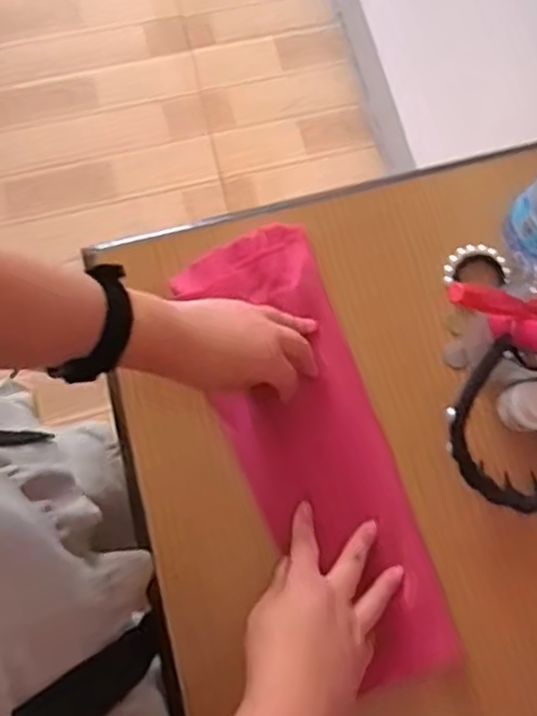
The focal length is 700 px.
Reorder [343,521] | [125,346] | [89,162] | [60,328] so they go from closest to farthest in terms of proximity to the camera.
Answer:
[60,328]
[125,346]
[343,521]
[89,162]

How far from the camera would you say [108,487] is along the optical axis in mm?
747

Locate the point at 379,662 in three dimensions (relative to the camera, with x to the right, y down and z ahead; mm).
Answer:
(82, 215, 542)

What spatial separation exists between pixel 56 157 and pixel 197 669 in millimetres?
1049

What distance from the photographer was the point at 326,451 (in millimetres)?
592

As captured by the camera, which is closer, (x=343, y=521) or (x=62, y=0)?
(x=343, y=521)

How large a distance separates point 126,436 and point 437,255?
0.34 meters

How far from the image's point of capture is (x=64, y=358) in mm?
431

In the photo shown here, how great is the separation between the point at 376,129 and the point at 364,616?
3.499 ft

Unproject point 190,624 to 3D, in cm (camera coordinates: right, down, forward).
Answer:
(-6.7, 23.1, 67.6)

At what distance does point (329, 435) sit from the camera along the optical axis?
1.949ft

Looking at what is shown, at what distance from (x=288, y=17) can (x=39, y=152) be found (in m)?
0.59

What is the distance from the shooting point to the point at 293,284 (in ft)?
1.96

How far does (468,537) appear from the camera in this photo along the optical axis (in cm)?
61.9

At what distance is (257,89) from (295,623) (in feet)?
3.81

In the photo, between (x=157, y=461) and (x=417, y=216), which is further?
(x=157, y=461)

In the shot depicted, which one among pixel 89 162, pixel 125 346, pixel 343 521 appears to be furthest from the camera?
pixel 89 162

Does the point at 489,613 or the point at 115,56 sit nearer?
the point at 489,613

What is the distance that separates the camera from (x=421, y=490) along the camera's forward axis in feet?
2.11

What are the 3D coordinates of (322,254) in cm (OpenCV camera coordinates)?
(5.0, -9.7, 63.9)

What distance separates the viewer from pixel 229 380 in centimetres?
50.4

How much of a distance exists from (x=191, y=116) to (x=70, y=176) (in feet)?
0.88

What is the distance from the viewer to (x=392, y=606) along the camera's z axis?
556 millimetres
